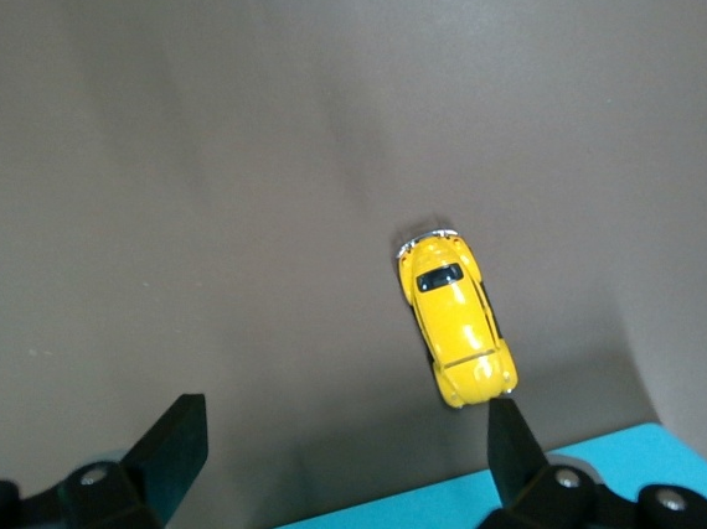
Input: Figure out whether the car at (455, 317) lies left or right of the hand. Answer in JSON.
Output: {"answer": "right"}
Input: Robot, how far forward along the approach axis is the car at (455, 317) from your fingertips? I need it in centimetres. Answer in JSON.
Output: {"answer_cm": 10.3}
